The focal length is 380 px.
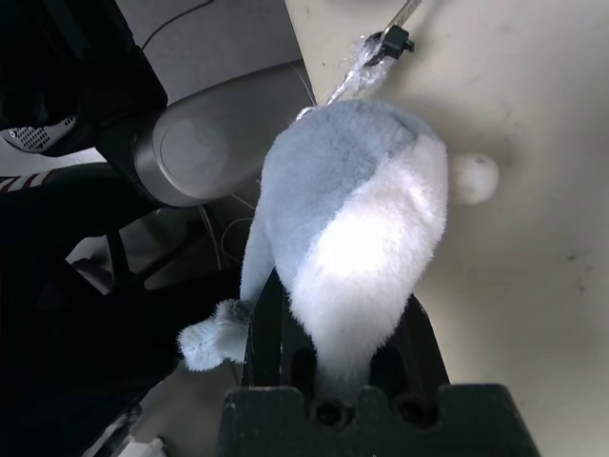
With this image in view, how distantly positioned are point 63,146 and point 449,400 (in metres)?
0.457

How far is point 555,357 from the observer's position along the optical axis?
0.146m

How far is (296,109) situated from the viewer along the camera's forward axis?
0.336 metres

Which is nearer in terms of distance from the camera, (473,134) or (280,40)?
(473,134)

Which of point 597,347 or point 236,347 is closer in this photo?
point 236,347

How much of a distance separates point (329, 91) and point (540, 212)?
0.281ft

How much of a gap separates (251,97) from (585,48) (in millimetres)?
249

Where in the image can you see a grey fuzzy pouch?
(352,209)

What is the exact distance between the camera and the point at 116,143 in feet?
1.146

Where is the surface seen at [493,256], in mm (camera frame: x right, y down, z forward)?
(73, 11, 140)

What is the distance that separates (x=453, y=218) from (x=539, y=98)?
0.155 ft

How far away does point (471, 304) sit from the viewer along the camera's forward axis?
0.150m

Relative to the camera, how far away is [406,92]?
129 millimetres

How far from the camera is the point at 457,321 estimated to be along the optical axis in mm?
155

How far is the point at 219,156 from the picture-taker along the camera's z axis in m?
0.315

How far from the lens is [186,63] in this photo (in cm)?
102.1

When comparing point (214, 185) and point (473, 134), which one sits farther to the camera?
point (214, 185)

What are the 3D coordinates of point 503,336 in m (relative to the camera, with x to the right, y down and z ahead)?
(0.083, 0.044, 0.150)

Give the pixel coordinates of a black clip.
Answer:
(385, 44)
